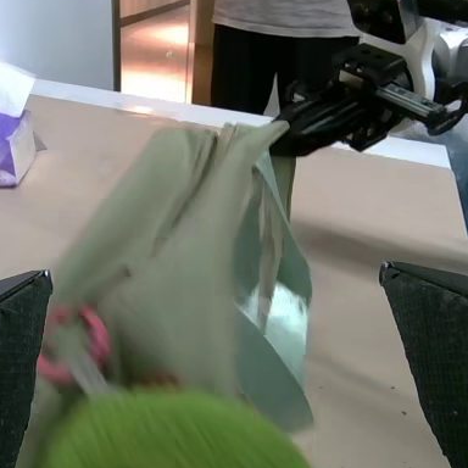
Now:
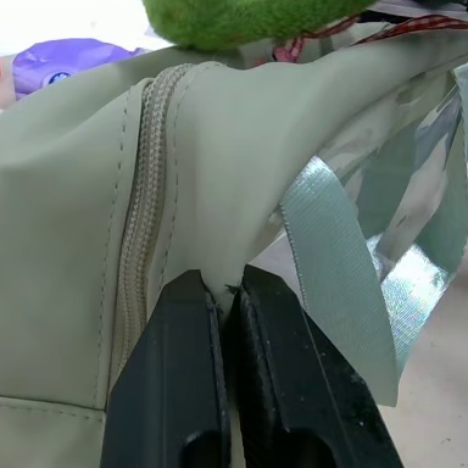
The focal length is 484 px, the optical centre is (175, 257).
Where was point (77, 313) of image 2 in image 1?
hidden
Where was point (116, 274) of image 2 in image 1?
hidden
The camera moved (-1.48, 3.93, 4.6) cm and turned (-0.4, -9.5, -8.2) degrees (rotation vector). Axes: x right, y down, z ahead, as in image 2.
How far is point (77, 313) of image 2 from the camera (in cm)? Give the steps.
Same point in image 1: hidden, so can't triangulate
Depth: about 11.6 cm
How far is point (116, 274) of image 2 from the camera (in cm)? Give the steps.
Same point in image 1: hidden, so can't triangulate
Depth: about 10.9 cm
